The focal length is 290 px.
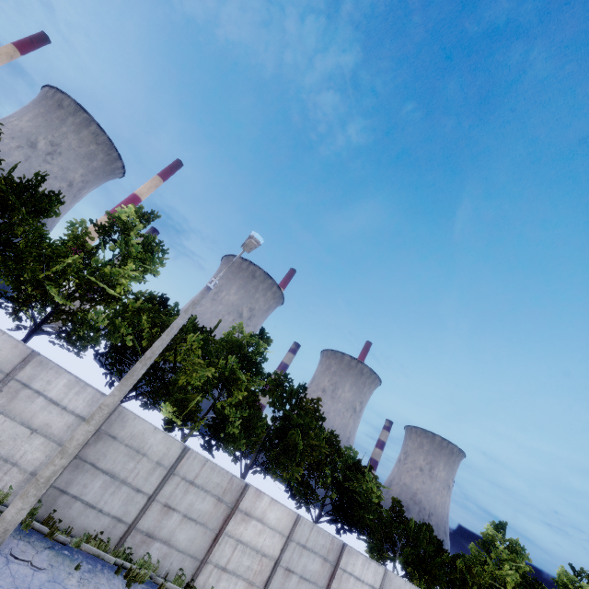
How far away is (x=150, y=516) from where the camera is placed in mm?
10289

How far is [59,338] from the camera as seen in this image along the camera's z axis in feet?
44.5

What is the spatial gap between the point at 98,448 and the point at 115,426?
79 centimetres

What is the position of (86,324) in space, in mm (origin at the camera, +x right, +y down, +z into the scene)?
(-9627, 1381, 13602)

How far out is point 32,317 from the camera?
41.7 ft

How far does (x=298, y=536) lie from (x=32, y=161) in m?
88.7

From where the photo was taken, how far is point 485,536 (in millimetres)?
24688

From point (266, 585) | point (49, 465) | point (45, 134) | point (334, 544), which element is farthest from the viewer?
point (45, 134)

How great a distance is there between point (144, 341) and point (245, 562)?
1015cm

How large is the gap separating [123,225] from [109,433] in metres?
9.88

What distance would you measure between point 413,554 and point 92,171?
96.8m

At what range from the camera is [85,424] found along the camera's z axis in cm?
845

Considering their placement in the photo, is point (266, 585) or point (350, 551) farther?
point (350, 551)

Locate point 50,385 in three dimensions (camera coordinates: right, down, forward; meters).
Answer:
(-7.99, 2.97, 9.63)

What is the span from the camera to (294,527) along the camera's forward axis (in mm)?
12695

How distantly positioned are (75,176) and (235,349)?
82.4m

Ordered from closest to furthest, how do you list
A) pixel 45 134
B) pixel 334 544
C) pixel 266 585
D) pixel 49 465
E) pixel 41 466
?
1. pixel 49 465
2. pixel 41 466
3. pixel 266 585
4. pixel 334 544
5. pixel 45 134

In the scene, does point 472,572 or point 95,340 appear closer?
point 95,340

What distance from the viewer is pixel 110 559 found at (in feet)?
30.5

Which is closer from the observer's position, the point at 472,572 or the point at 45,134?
the point at 472,572

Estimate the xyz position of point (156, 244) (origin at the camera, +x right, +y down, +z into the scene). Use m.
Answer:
(-7.41, -2.70, 15.86)

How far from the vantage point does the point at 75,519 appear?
30.7ft

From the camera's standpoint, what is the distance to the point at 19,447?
9.04m
